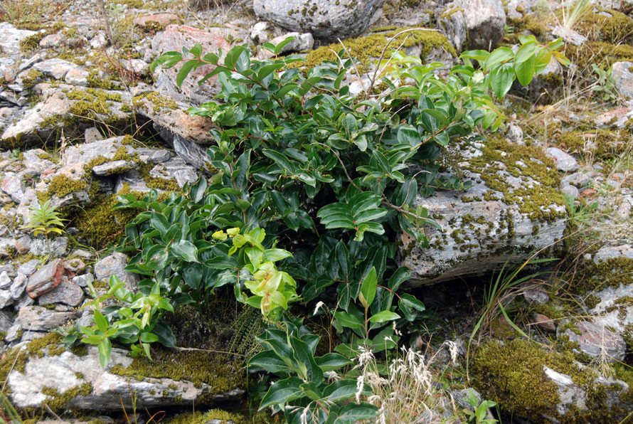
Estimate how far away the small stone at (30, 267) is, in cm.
289.6
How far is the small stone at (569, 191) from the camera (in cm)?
385.2
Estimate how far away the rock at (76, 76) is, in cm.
442.6
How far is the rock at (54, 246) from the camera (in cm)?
308.8
